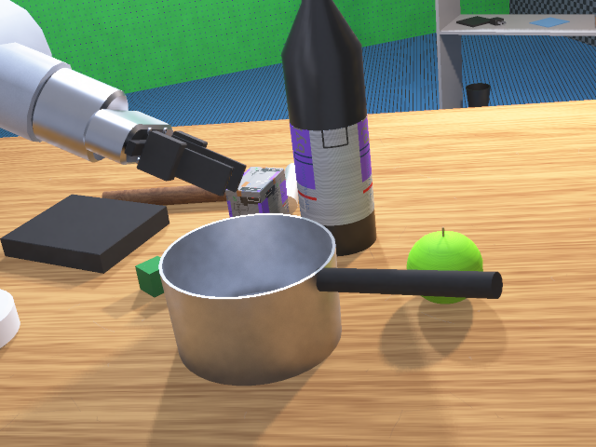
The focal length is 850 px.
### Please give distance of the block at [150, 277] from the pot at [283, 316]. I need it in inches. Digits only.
9.3

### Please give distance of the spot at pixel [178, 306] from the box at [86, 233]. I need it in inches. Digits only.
12.9

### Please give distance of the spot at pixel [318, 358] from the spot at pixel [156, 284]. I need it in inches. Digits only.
9.3

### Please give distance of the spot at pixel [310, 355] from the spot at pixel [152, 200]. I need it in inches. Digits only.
17.8

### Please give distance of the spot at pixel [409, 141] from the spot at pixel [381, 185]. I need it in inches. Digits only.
6.5

